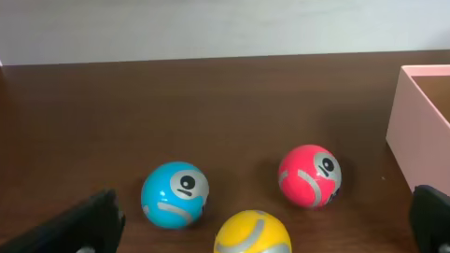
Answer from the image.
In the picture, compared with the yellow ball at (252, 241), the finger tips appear higher.
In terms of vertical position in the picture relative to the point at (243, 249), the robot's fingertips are further up.
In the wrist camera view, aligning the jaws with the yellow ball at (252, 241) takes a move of 0.011 m to the left and 0.109 m down.
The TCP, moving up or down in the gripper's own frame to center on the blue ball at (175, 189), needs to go 0.108 m down.
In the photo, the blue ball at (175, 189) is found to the left of the gripper.
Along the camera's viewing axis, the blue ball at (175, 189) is 0.251 m out.
